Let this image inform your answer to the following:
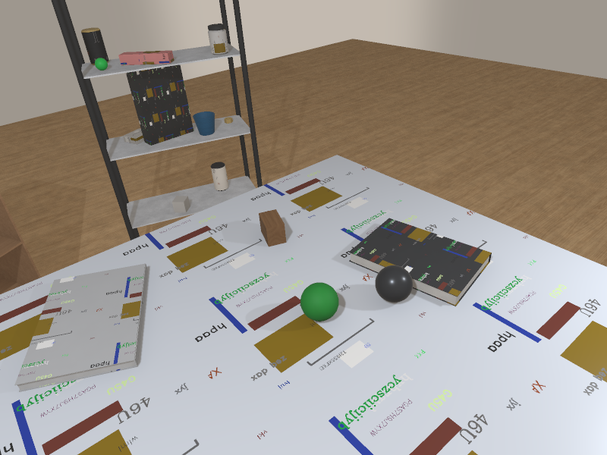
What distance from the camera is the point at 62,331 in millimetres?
675

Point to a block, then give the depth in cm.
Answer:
(272, 227), 82.9 cm

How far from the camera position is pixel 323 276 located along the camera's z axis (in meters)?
0.765

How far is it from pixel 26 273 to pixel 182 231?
1112 millimetres

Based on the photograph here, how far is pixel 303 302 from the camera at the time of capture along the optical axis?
2.152 ft

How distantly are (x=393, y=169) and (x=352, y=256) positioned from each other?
2.208 meters

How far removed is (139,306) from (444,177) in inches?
93.72

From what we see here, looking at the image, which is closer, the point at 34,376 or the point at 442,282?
the point at 34,376

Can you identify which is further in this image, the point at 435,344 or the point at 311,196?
the point at 311,196

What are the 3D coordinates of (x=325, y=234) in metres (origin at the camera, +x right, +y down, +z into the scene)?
(0.043, 0.014, 0.869)

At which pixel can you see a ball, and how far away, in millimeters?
(394, 283), 667 millimeters

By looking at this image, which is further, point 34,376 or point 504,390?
point 34,376

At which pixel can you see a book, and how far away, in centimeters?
[423, 258], 75.5 centimeters

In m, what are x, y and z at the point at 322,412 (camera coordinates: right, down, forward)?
(0.022, 0.223, 0.550)

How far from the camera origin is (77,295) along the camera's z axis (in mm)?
742

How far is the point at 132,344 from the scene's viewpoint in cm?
64.3

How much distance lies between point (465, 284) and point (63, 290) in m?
0.650

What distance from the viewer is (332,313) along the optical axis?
656 millimetres

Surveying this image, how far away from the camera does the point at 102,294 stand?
0.740 m

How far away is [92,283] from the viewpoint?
76.5 centimetres
